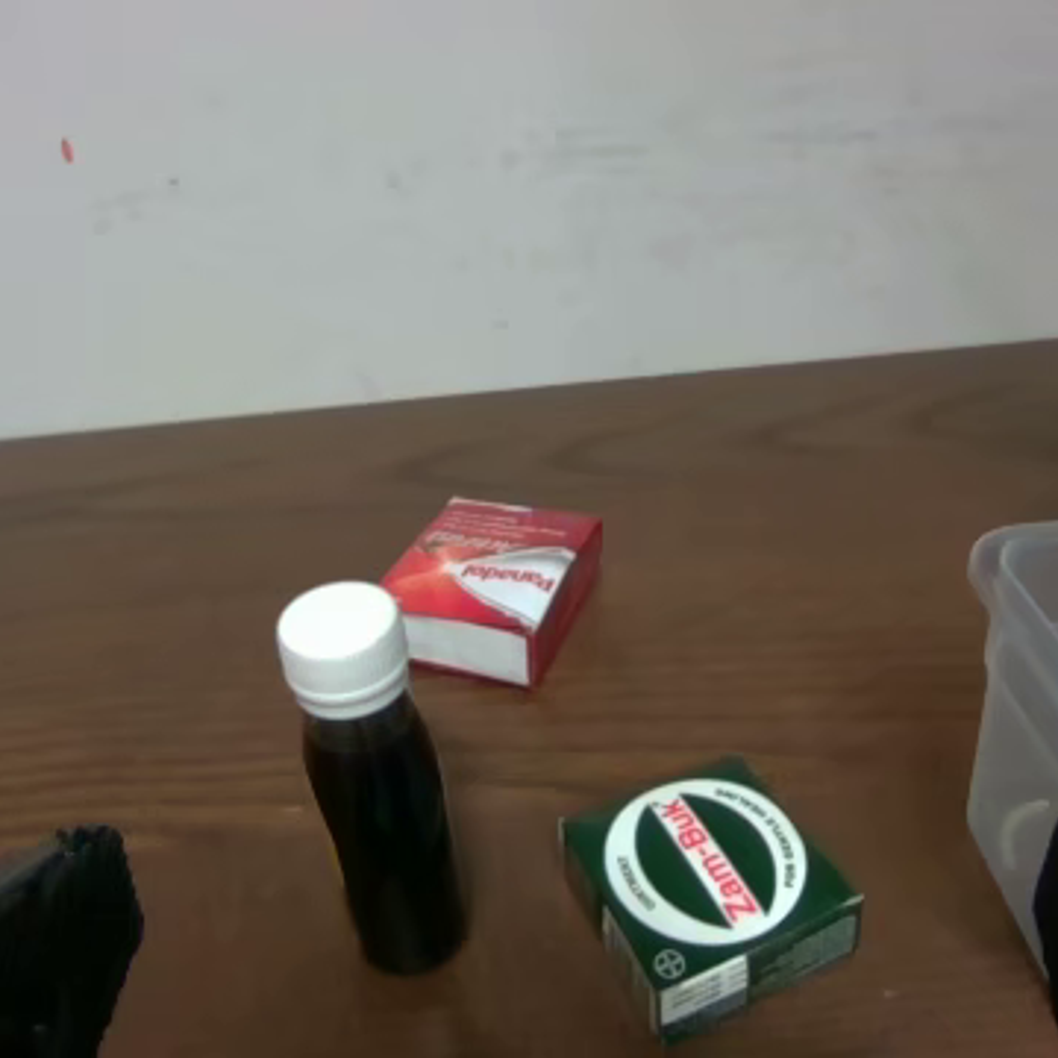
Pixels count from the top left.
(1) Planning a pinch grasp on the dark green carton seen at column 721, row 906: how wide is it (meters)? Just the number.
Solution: 0.062
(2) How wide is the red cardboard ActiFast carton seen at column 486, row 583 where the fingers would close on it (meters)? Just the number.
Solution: 0.076
